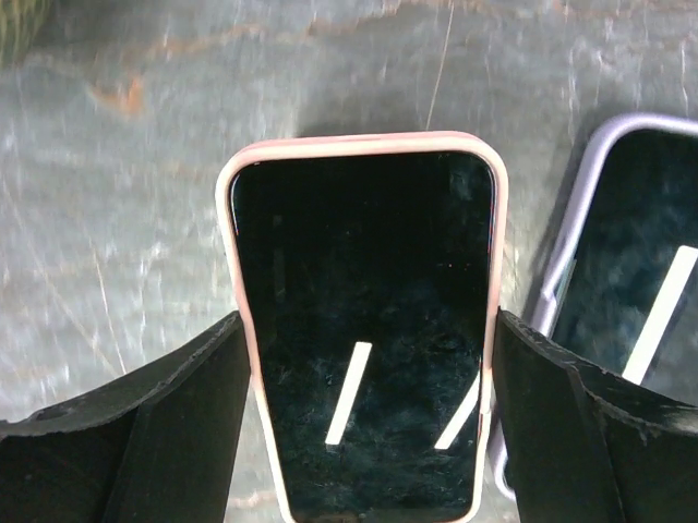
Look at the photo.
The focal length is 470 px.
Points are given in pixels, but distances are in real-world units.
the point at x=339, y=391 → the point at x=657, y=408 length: 98 mm.
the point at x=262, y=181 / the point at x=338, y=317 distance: 45 mm.
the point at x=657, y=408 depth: 72 mm.
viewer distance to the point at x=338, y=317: 141 mm.
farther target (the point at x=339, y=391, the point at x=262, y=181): The point at x=339, y=391.
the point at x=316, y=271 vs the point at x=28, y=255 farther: The point at x=28, y=255.
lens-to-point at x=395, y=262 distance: 132 mm.
